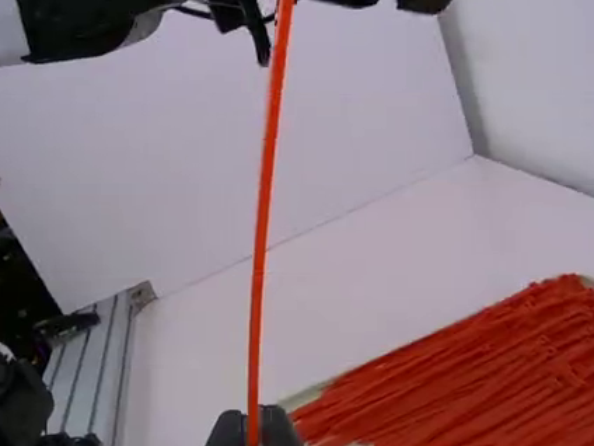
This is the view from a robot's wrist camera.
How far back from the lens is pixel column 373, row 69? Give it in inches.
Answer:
35.9
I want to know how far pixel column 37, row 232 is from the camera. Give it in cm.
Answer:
87.0
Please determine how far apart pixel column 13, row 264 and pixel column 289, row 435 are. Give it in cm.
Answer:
187.0
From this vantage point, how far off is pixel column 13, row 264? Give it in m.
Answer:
1.706
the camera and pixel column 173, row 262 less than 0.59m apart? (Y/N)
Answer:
N
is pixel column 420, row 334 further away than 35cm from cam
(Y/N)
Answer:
Y
